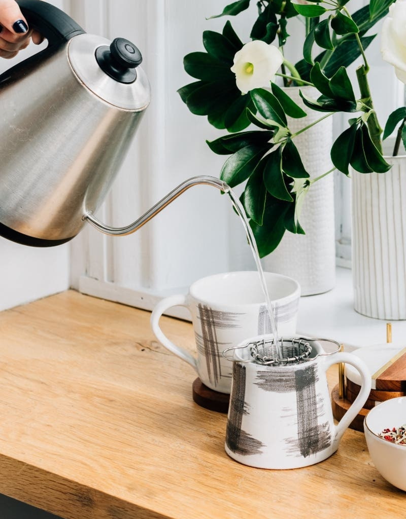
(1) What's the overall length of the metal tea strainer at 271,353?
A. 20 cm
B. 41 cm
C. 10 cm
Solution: C
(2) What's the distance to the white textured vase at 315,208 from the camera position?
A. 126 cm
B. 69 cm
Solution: A
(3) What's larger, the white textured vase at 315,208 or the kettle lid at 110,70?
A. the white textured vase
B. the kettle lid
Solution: A
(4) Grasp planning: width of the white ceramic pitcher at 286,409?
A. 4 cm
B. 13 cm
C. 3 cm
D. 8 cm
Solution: B
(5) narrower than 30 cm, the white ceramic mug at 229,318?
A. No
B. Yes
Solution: B
